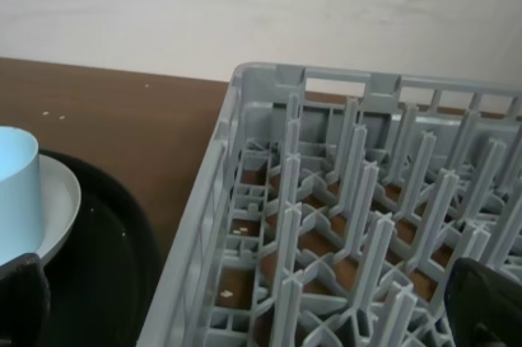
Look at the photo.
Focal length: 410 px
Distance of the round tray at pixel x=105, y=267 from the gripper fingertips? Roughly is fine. About 25 centimetres.
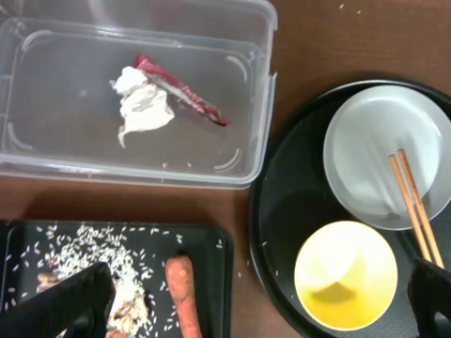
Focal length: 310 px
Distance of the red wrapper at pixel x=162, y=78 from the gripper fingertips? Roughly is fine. About 32 centimetres.
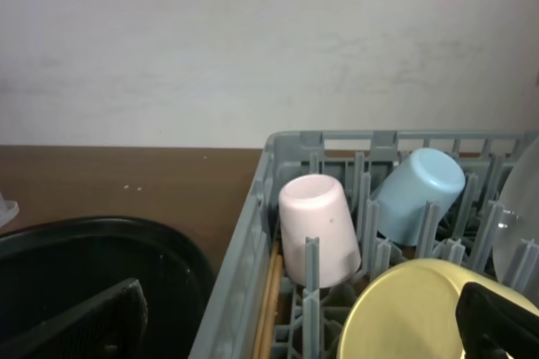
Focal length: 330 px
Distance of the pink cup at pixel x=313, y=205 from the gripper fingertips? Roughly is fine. About 17 centimetres.
